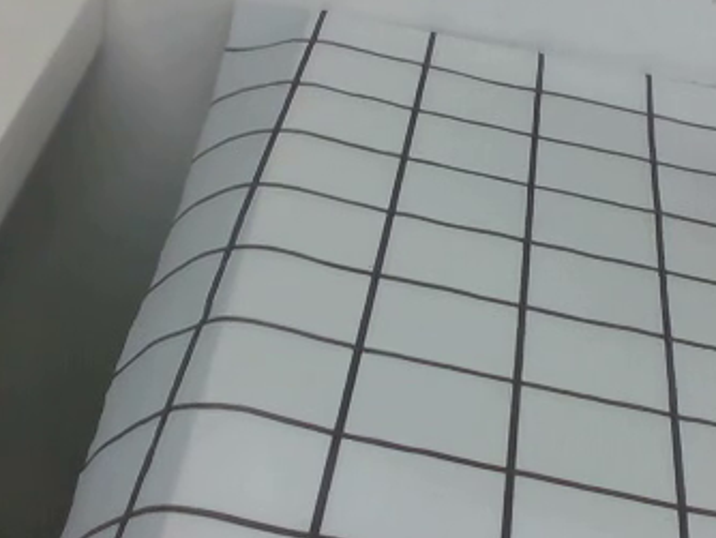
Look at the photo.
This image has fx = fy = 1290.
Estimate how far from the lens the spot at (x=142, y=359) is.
38.1cm.

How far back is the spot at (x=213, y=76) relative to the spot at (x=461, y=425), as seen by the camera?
23.4cm.

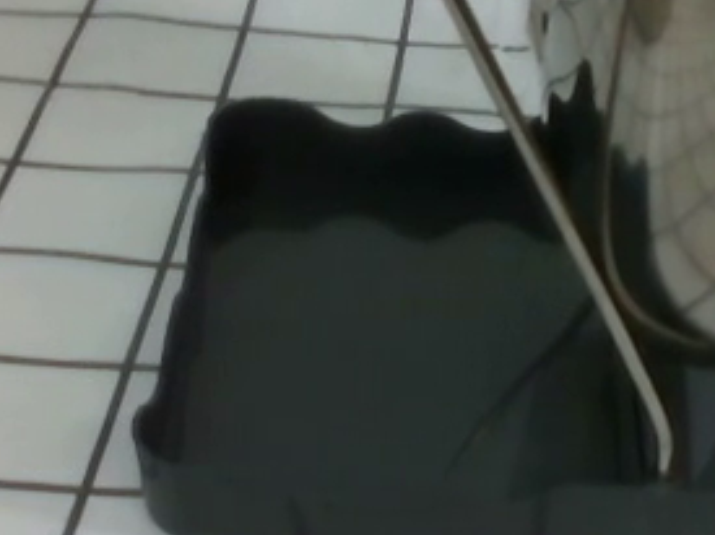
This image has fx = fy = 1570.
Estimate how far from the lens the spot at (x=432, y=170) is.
42.7cm.

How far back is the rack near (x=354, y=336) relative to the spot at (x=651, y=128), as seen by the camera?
13.9cm.

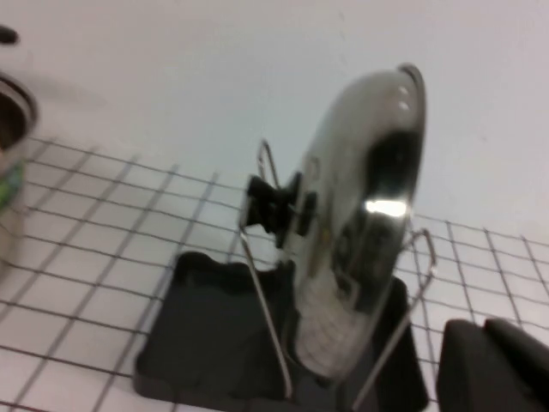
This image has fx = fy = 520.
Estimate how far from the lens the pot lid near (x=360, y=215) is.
23.8cm.

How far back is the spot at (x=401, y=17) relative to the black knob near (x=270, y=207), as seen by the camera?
14.1cm.

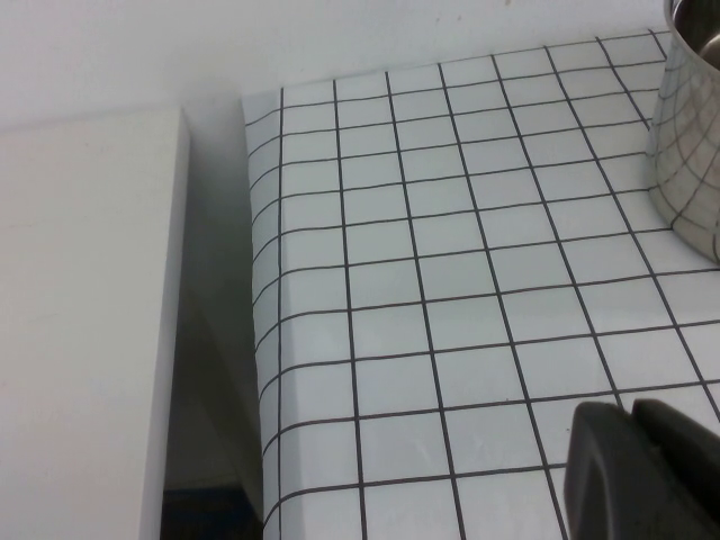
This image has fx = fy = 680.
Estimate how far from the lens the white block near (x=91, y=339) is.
45.1cm.

